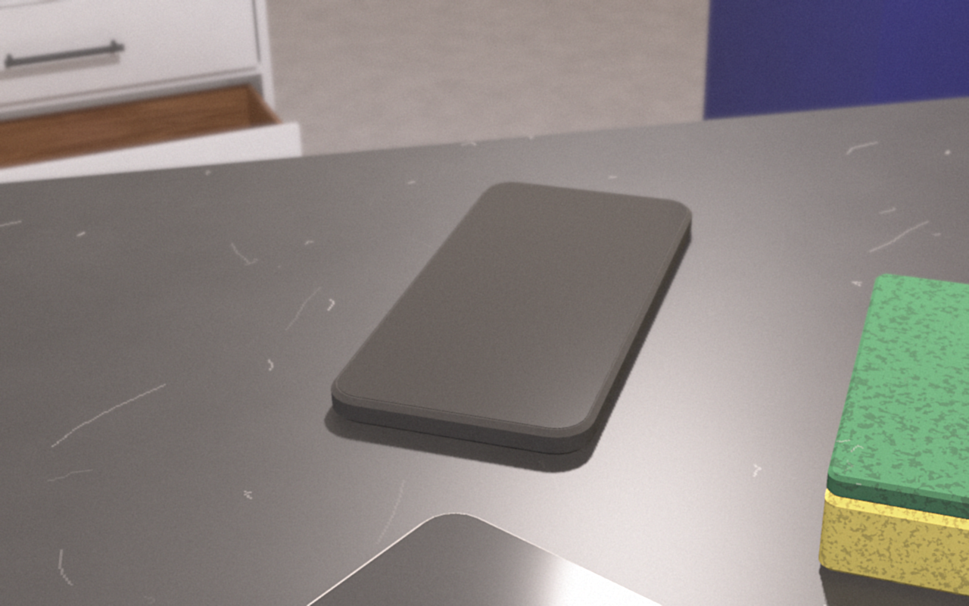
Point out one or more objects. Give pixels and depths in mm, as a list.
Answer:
- phone (519, 320): 447 mm

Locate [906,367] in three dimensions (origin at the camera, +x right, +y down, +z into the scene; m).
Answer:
(0.108, 0.017, 0.380)

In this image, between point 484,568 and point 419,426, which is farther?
point 419,426

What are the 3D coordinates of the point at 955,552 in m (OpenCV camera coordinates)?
(0.107, 0.057, 0.337)

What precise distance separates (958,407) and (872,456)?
0.109ft

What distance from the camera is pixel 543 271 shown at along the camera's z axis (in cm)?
47.5

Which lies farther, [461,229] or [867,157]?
[867,157]

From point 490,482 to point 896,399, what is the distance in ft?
0.344

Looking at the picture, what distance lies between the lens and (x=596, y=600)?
1.089 feet

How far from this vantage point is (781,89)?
75.71 inches

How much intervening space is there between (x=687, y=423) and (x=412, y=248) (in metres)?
0.139

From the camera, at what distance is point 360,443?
404 millimetres

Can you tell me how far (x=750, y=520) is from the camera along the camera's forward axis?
0.371 metres

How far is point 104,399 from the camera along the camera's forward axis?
42.7cm

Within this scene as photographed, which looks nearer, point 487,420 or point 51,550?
point 51,550

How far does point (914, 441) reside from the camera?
351 mm

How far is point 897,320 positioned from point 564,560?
0.122 m

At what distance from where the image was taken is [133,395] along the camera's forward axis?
429 millimetres
